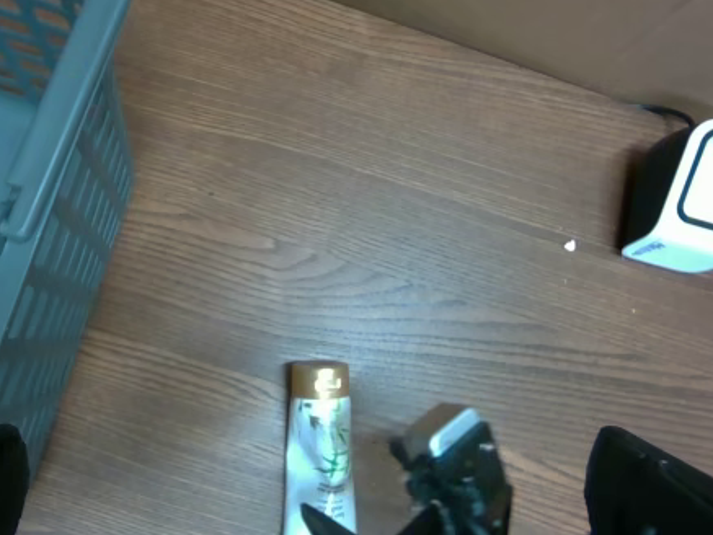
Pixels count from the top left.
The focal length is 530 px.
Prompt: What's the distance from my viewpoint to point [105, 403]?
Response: about 42.7 cm

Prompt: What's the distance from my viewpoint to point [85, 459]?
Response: about 41.7 cm

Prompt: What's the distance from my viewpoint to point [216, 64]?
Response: about 49.8 cm

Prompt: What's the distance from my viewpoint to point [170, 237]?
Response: about 46.2 cm

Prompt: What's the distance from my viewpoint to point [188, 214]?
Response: about 46.9 cm

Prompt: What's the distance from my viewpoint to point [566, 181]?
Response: about 56.6 cm

